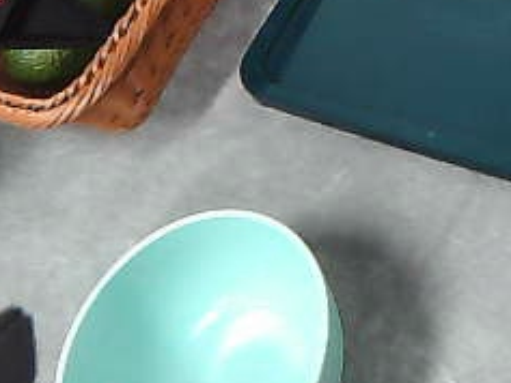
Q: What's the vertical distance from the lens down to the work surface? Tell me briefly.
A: It's 14.5 inches up.
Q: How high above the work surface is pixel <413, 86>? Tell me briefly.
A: Its height is 0.0 inches.
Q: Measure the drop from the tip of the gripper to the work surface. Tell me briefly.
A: The drop is 10.1 inches.
